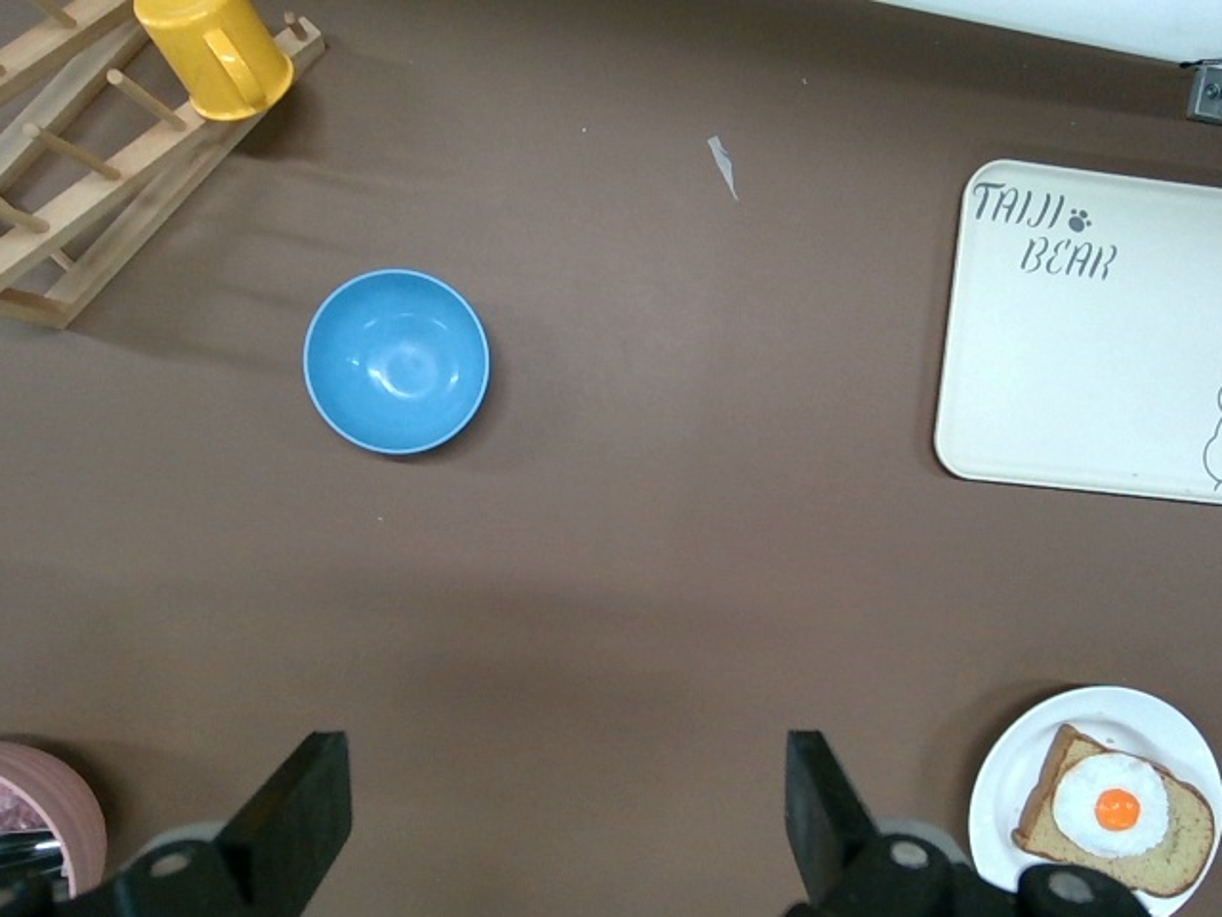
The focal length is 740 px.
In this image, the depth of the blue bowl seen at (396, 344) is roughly 23 inches.
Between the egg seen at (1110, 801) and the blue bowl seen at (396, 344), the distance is 27 inches.
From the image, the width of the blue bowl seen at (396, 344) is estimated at 5 inches.
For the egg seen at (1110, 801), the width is 4 inches.
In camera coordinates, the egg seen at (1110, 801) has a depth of 24 inches.
